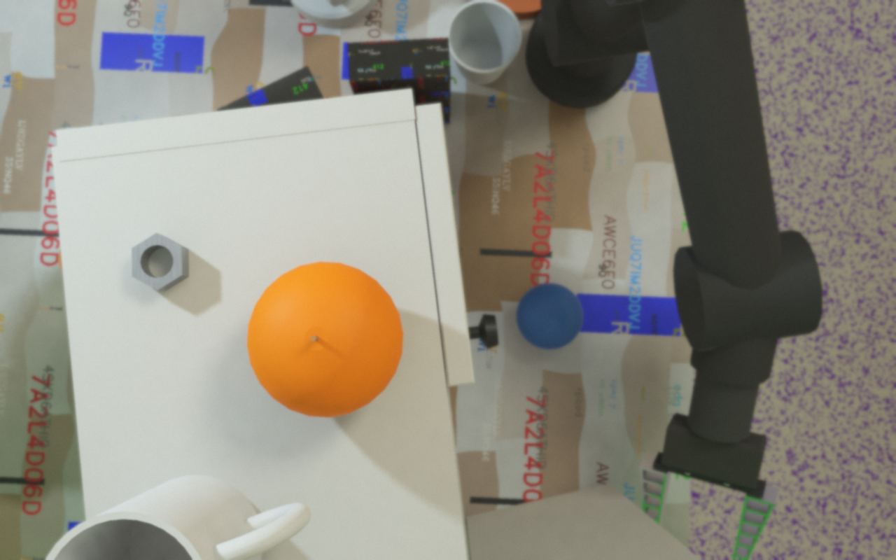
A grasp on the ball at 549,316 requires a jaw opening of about 6.5 centimetres.
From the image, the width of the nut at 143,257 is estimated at 3.2 centimetres.
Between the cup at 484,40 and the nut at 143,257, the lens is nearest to the nut.
